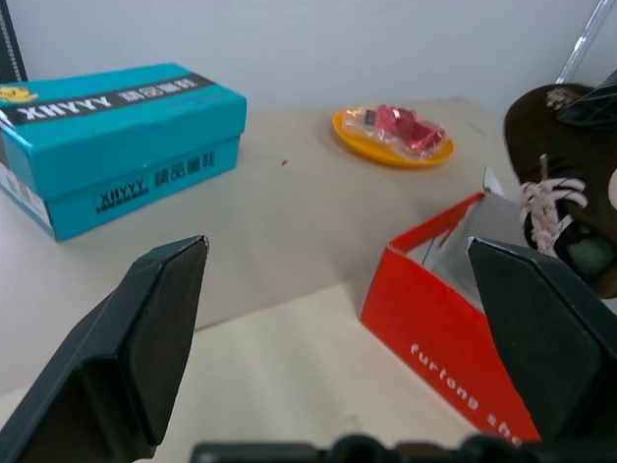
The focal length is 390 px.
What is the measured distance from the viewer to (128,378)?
2.39 inches

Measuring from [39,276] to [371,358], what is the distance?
26.4cm

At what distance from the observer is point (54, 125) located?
31.0 cm

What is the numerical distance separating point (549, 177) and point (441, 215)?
3.20 inches

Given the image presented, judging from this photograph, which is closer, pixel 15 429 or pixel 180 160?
pixel 15 429

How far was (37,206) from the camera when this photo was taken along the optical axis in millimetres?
322

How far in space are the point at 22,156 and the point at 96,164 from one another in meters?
0.05

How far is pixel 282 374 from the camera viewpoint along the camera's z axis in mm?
263

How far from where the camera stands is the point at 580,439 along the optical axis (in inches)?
2.59

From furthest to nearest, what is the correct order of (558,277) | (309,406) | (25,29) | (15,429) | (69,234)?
(25,29) > (69,234) > (309,406) > (558,277) > (15,429)

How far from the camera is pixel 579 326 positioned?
0.06m

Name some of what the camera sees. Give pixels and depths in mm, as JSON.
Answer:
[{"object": "box", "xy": [435, 309], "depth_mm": 255}]

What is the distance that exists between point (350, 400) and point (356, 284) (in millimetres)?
111

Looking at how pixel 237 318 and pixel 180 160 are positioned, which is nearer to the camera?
pixel 237 318

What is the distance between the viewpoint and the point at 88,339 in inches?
2.42

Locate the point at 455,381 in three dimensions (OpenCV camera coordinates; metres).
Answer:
(0.099, 0.102, 0.260)

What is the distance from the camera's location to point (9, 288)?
0.29 m

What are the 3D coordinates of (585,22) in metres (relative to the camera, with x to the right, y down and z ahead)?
(0.633, -0.481, 0.879)
